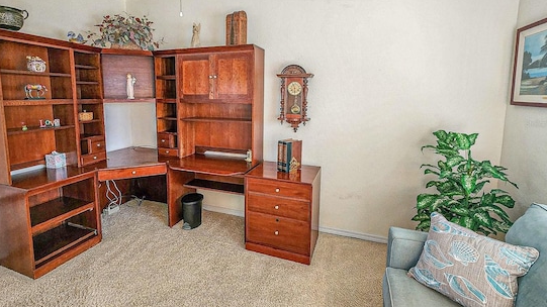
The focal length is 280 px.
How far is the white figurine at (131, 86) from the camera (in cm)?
316.8
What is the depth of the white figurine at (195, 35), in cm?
309.2
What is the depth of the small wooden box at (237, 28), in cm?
291.8
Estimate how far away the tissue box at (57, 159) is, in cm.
279.1
